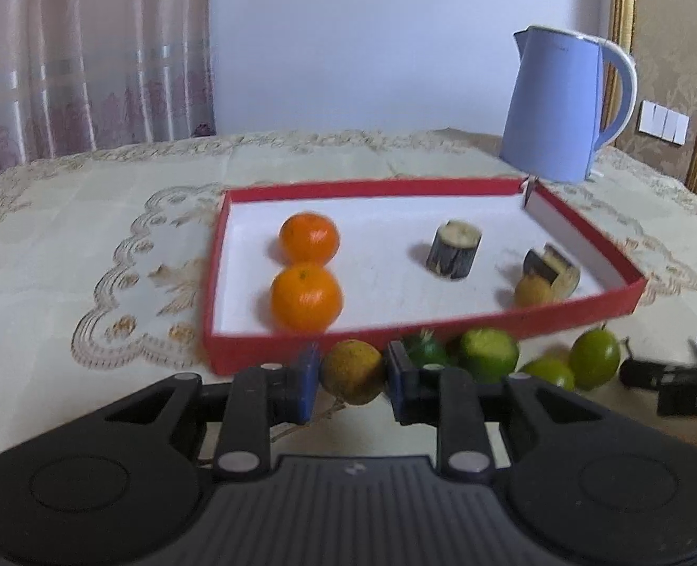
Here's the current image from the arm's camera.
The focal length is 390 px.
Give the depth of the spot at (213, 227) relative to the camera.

34.6 centimeters.

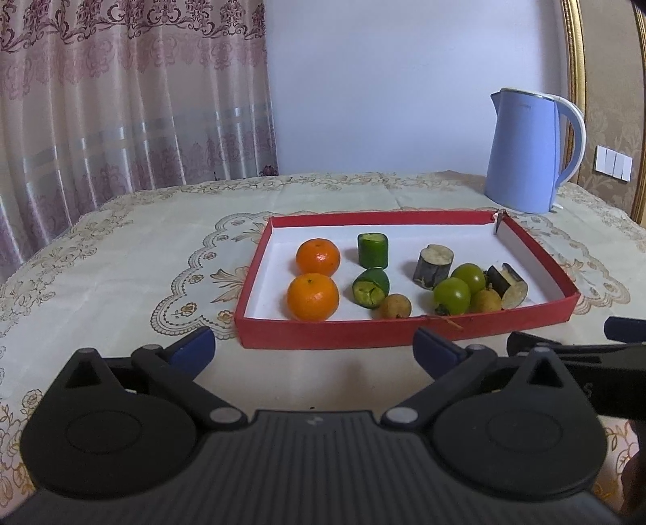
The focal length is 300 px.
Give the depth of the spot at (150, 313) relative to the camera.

27.0 centimeters.

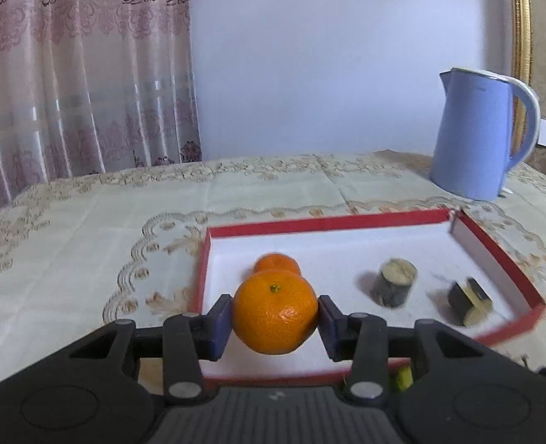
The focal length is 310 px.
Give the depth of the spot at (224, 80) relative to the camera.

117.0 centimeters.

